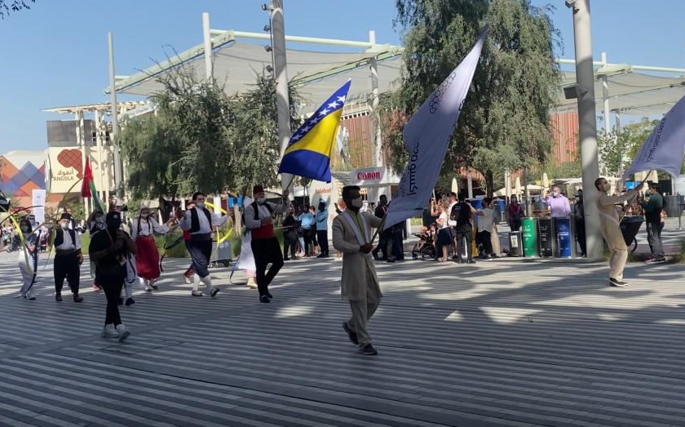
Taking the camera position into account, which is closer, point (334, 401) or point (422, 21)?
point (334, 401)

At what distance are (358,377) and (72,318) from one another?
7.38m

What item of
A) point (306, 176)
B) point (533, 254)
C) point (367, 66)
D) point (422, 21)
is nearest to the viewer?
point (306, 176)

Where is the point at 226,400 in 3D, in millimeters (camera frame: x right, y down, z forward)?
(-975, 1567, 7040)

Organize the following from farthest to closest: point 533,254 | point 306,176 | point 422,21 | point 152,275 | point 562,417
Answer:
point 422,21
point 533,254
point 152,275
point 306,176
point 562,417

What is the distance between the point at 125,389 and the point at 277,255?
6.21 meters

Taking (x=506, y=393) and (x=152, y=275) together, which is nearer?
(x=506, y=393)

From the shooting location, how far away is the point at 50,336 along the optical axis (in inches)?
449

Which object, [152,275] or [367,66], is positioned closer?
[152,275]

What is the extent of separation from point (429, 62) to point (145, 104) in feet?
132

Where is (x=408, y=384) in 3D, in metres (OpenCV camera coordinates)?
(0.57, 1.48, 7.26)

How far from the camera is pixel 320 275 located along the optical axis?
18.3 meters

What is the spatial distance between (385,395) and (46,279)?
17.9 meters

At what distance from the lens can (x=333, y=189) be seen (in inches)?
1306

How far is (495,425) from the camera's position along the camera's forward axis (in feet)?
19.2

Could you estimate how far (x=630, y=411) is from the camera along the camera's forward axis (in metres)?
6.04

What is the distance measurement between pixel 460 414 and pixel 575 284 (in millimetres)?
8192

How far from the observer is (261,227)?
13.8 metres

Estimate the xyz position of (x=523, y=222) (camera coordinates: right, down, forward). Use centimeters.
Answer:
(431, 21, 2010)

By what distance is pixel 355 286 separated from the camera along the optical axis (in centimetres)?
879

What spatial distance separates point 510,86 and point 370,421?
1917 cm

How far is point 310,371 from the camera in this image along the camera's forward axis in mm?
8069

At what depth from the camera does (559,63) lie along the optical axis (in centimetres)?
2540
